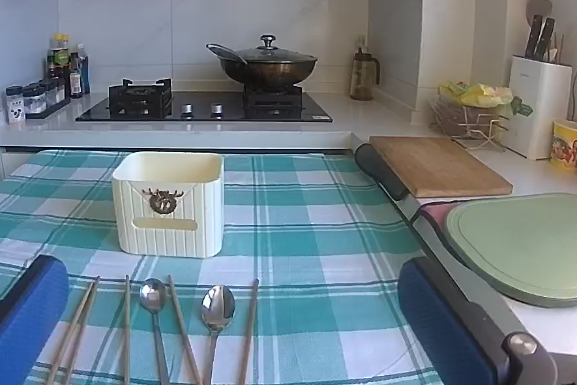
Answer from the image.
Q1. i wonder if the cream ribbed utensil box is wider than 99 millimeters
Yes or no?
A1. Yes

Q2. Calculate the distance from the cream ribbed utensil box at (x=167, y=195) to the green board at (x=544, y=248). Measure in mm. A rough figure will do. Leave out the unit.
A2. 555

